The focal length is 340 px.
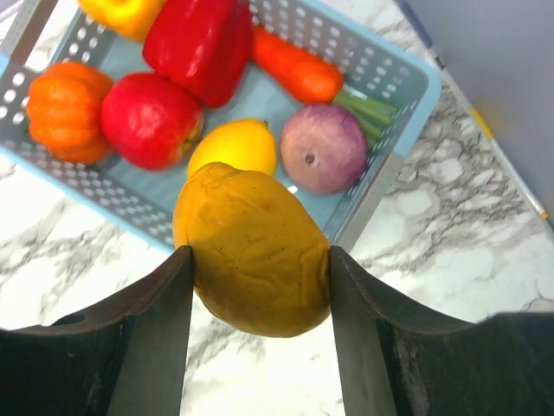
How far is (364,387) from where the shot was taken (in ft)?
0.273

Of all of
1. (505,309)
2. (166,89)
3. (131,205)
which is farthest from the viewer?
(505,309)

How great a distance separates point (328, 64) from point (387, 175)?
11.5 cm

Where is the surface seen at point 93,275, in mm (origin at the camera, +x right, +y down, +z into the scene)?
(-185, 65, 337)

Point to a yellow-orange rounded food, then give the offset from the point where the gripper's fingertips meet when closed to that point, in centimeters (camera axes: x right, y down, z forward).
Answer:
[254, 247], offset (-0.3, -0.5, -1.7)

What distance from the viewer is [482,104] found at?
12.26 inches

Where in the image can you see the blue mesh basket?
[382, 182]

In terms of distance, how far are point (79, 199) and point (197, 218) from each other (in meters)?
0.153

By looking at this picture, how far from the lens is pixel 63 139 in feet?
0.855

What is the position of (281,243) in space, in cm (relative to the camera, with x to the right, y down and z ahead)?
(0.1, 1.3, 13.3)

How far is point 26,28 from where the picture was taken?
248 mm

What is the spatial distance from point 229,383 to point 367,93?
30.5 cm

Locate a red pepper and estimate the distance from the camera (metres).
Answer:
(198, 39), 0.251 metres

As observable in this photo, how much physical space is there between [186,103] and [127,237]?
15.0 cm

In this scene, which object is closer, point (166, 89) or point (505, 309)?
point (166, 89)

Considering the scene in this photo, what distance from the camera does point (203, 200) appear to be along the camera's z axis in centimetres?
14.5

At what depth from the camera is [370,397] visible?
0.079 metres

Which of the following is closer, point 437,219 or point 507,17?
point 507,17

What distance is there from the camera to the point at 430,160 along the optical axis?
1.050 ft

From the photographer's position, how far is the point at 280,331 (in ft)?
0.434
